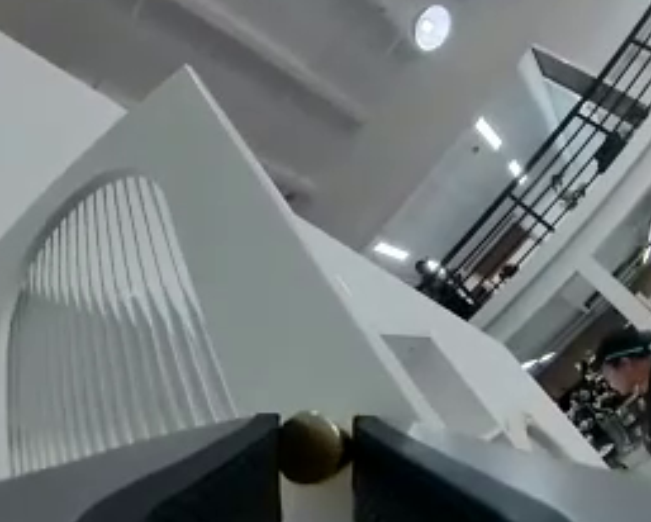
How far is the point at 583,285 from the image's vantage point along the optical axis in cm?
427.6

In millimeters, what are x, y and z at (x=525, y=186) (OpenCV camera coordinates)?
(2615, -952, 4618)

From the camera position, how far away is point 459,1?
180.82 inches

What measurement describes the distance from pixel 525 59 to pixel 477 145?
1.488m

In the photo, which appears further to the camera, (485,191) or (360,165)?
(485,191)

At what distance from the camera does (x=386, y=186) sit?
18.732 feet

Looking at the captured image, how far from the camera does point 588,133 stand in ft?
13.545

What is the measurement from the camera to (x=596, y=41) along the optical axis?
386.9 cm

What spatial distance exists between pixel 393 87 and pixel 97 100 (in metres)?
4.697

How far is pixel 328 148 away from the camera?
5538mm

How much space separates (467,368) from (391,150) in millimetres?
4383

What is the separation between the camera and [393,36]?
15.245ft

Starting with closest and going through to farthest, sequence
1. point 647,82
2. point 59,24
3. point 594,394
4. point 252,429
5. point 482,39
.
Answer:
point 252,429 → point 59,24 → point 647,82 → point 482,39 → point 594,394

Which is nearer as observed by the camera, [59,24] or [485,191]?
[59,24]

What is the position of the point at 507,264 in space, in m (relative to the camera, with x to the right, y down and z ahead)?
(2.251, 0.063, 4.487)

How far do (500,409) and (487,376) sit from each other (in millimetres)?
277

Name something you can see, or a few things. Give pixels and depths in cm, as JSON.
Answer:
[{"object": "brass knob", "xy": [310, 447], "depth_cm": 11.1}]

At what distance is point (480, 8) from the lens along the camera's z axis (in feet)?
15.772
